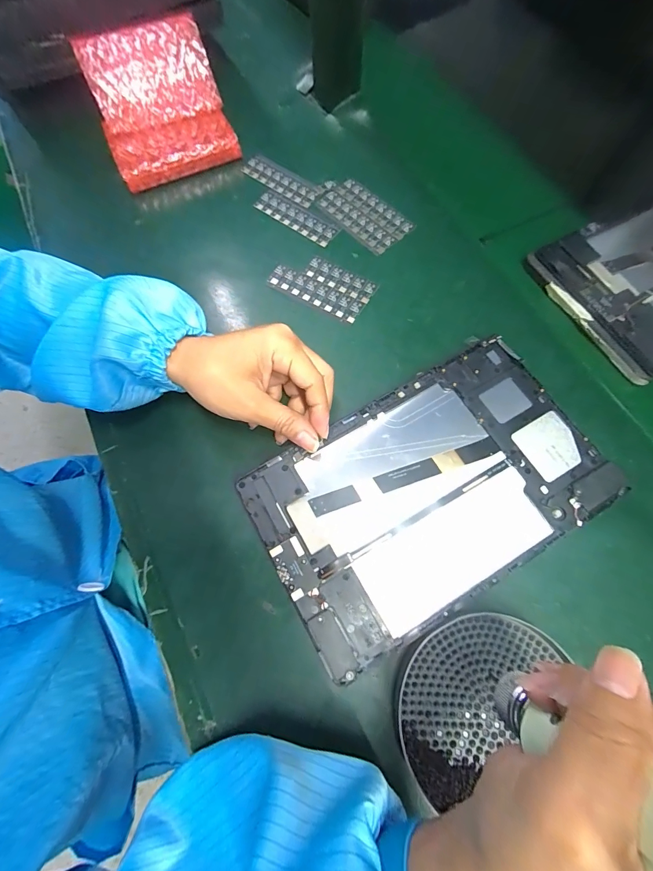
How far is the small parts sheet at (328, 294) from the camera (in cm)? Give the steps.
Edges: (277, 265), (364, 307)
Real size ≈ 9.0 cm
Size in the image = sqrt((364 - 277)^2 + (307 - 265)^2) = 97 px
Focal length ≈ 360 px
Depth = focal length * real size / size in the image = 360 * 9.0 / 97 = 33.4 cm
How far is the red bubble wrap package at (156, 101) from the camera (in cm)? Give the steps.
Edges: (129, 25), (184, 178)
Real size ≈ 16.9 cm
Size in the image = sqrt((184 - 129)^2 + (178 - 25)^2) = 163 px
Depth = focal length * real size / size in the image = 360 * 16.9 / 163 = 37.3 cm
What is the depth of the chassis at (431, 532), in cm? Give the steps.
Edges: (285, 589), (554, 403)
Real size ≈ 23.5 cm
Size in the image = sqrt((554 - 285)^2 + (589 - 403)^2) = 327 px
Depth = focal length * real size / size in the image = 360 * 23.5 / 327 = 25.9 cm
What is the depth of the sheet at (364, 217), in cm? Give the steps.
Edges: (323, 183), (398, 242)
Real size ≈ 9.6 cm
Size in the image = sqrt((398 - 323)^2 + (242 - 183)^2) = 95 px
Depth = focal length * real size / size in the image = 360 * 9.6 / 95 = 36.4 cm
